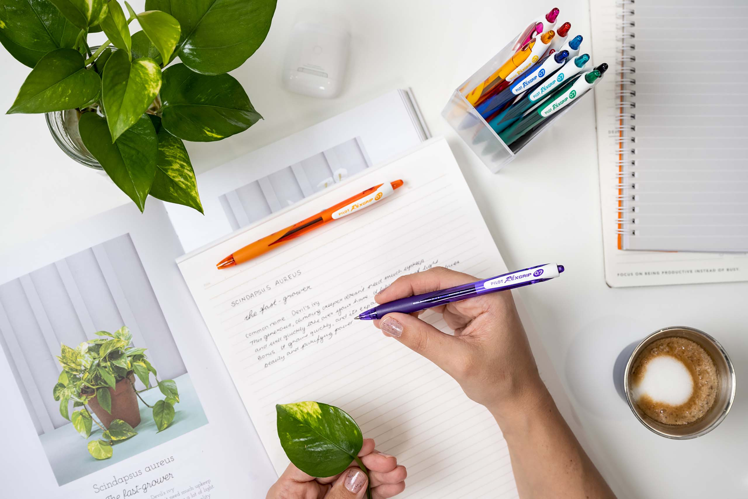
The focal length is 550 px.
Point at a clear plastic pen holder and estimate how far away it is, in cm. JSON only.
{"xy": [480, 126], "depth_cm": 37.6}
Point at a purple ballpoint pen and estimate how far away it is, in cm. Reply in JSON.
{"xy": [465, 292], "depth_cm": 34.0}
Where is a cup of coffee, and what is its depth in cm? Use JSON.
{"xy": [680, 383], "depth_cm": 38.4}
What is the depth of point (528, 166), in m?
0.415
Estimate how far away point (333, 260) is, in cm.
39.5
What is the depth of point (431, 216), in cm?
39.9
